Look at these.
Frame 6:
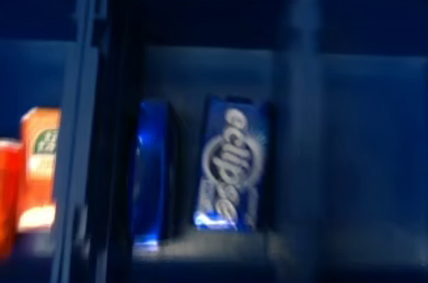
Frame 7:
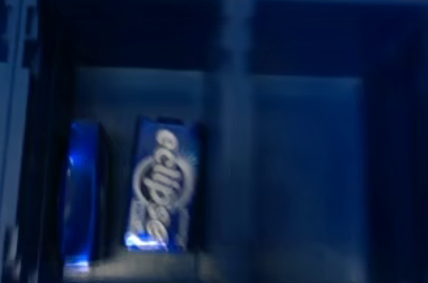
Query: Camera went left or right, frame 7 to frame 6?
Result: left
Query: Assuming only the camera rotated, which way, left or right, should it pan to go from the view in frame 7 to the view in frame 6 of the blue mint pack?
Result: left
